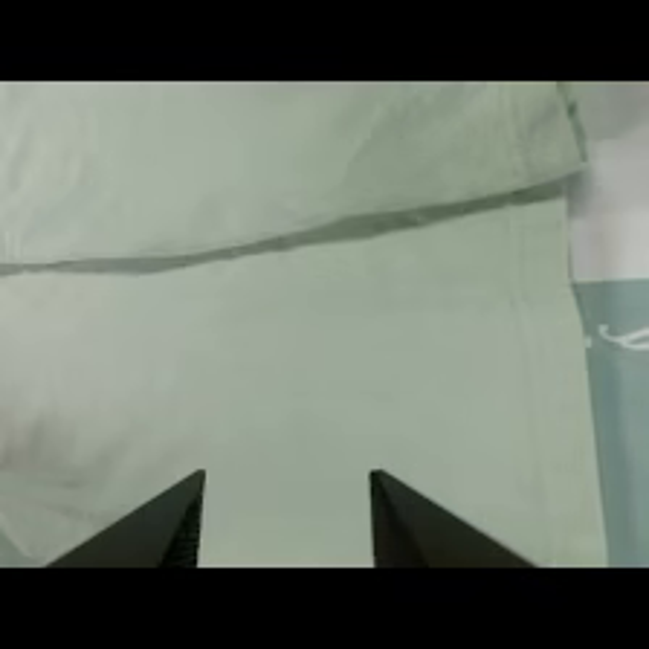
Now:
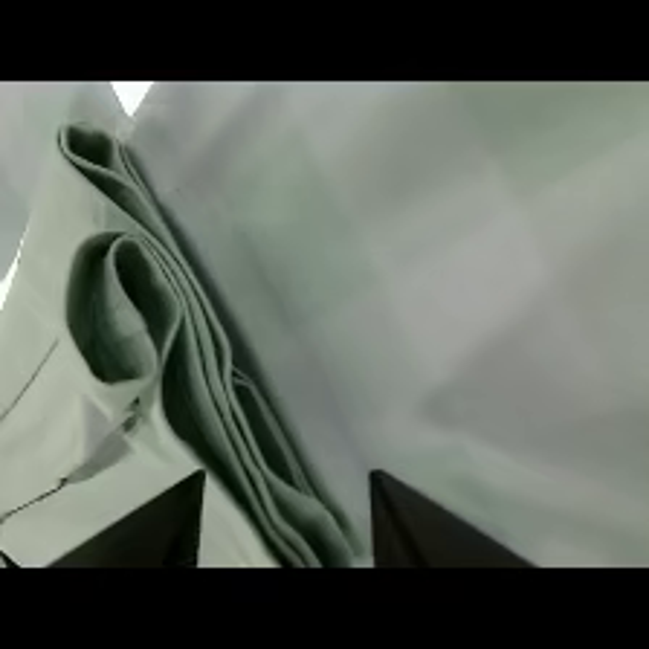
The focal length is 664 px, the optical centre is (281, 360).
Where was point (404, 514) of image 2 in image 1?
on the gripper
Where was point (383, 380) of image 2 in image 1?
out of view
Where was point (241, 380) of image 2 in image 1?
out of view
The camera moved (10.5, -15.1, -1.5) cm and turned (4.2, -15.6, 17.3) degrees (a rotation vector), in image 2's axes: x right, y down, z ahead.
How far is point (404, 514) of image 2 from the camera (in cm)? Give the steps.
Same point in image 1: it moves with the camera, so can't triangulate
Depth ≈ 16.1 cm
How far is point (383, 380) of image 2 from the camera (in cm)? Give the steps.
Same point in image 1: out of view, so can't triangulate
Depth ≈ 18.2 cm
